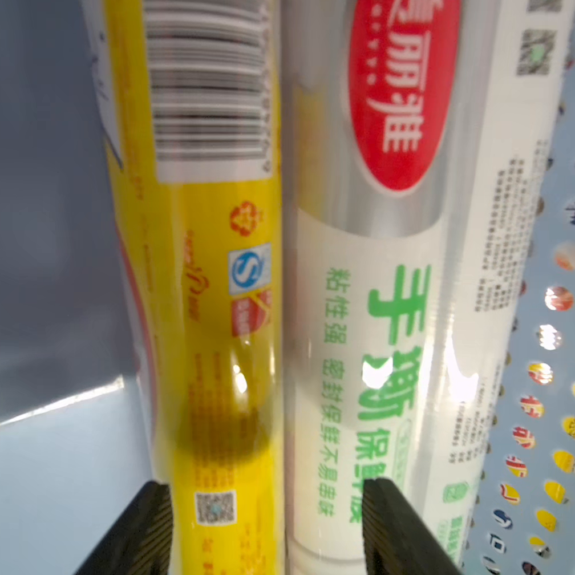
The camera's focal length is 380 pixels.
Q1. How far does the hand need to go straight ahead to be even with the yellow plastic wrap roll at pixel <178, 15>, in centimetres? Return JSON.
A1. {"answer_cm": 1.4}

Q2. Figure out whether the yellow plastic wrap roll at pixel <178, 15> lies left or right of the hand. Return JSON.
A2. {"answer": "left"}

